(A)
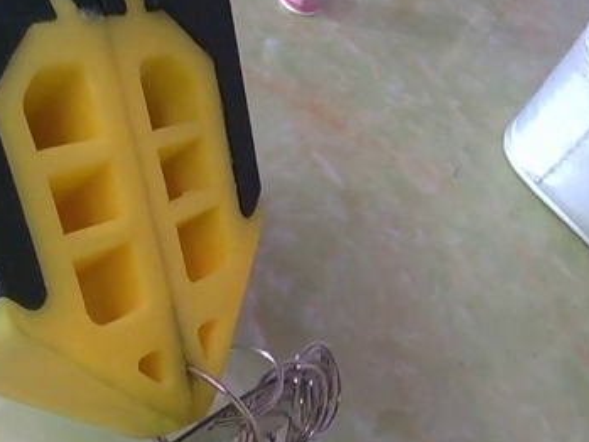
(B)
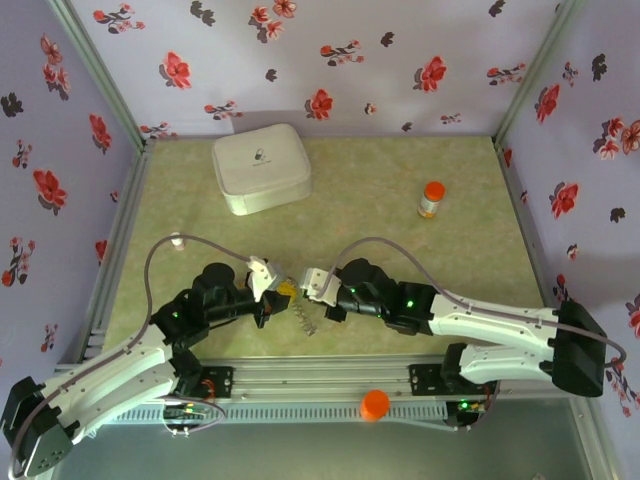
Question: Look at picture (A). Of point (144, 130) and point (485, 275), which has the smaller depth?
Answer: point (144, 130)

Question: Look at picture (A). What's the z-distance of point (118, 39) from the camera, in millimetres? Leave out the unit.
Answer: 90

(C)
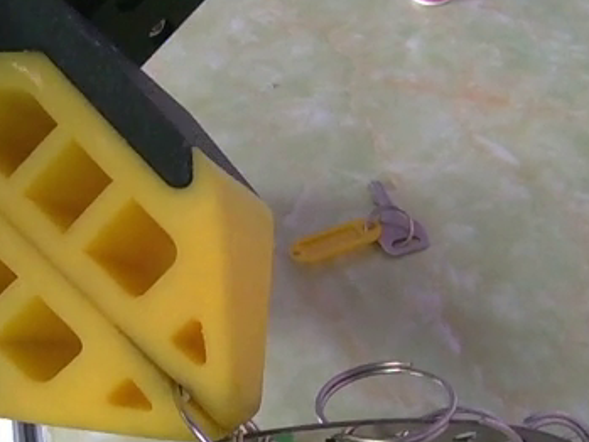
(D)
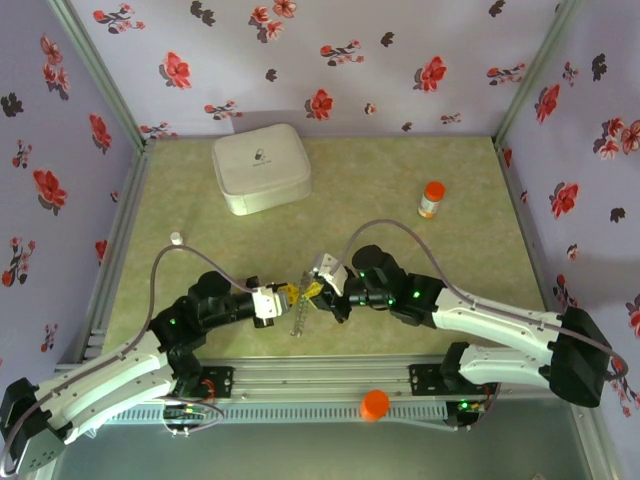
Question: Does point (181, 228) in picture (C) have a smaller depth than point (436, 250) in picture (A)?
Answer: yes

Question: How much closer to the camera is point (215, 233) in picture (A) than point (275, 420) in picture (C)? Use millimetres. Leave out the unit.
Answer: 177

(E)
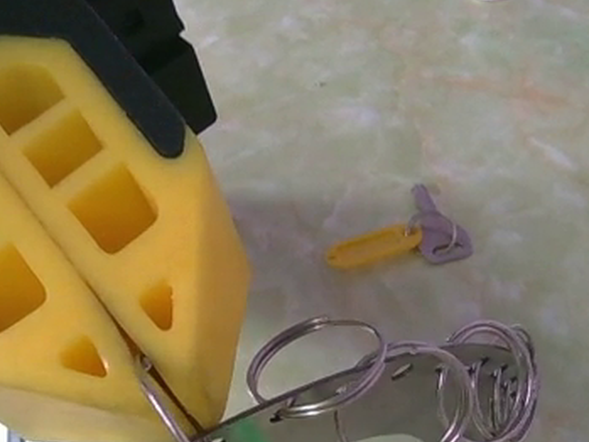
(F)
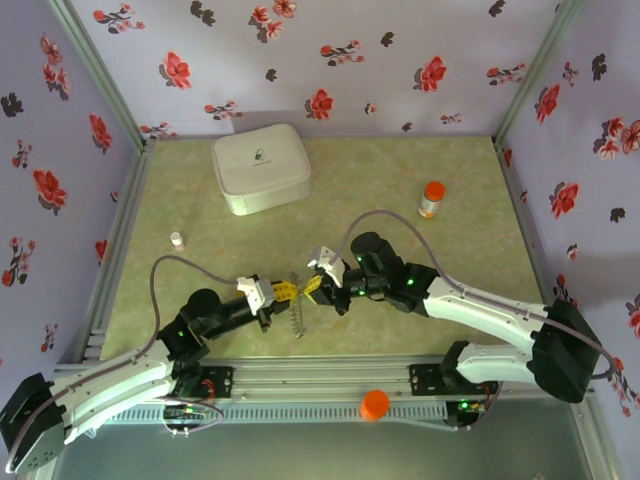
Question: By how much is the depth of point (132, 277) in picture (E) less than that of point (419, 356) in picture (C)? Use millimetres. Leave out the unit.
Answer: 213

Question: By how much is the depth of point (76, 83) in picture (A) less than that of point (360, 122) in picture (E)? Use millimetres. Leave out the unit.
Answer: 312

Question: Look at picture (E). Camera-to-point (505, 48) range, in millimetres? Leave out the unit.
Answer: 421

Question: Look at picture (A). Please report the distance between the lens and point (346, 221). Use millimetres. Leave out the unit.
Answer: 373

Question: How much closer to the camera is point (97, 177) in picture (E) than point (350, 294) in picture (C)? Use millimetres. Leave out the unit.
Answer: 234

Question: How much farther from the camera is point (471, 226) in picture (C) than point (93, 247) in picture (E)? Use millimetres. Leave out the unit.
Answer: 258

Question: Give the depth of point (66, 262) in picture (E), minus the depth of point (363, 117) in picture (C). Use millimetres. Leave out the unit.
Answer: -320

